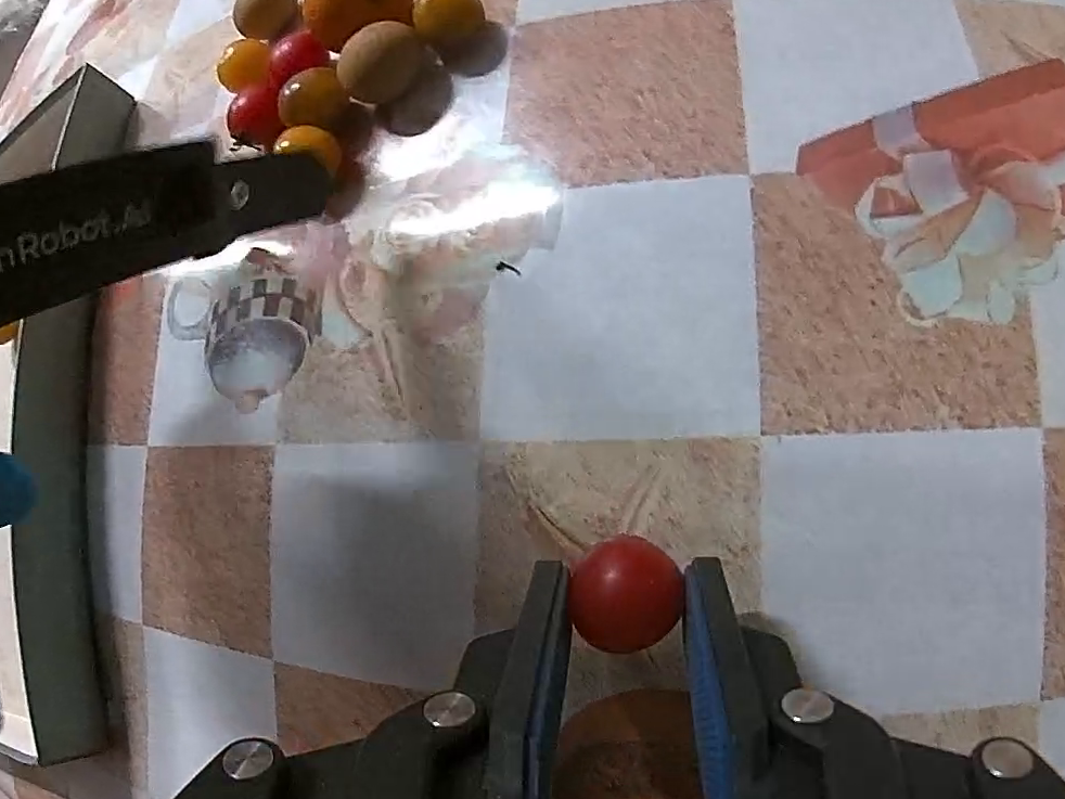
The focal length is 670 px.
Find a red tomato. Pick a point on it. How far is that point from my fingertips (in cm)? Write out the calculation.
Where the fingertips would meet: at (628, 598), depth: about 12.9 cm
Red tomato: at (626, 592), depth: about 10.9 cm
Ahead = object depth - fingertip depth = 10.9 - 12.9 = -2.0 cm
Right of the fingertips: about -0.1 cm
Down from the fingertips: about -0.7 cm
Distance = sqrt(ahead^2 + right^2 + down^2) = sqrt((-2.0)^2 + (-0.1)^2 + (-0.7)^2) = 2.1 cm
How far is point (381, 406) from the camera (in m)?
0.166
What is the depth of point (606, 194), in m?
0.161
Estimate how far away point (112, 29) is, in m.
0.256
